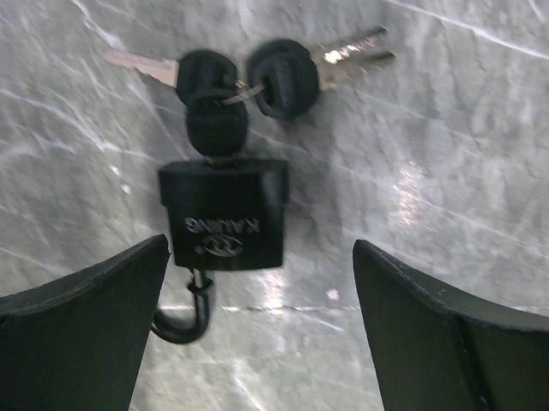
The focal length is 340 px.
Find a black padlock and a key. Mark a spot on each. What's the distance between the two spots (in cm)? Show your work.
Black padlock: at (226, 210), depth ≈ 14.1 cm
Key: at (202, 68), depth ≈ 14.7 cm
Difference in the image plane ≈ 6.3 cm
Depth difference = 14.7 - 14.1 = 0.6 cm
Total distance = sqrt(difference in the image plane^2 + depth difference^2) = sqrt(6.3^2 + 0.6^2) = 6.3 cm
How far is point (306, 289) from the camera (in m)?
0.180
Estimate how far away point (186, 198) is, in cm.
14.2
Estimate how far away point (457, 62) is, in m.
0.146
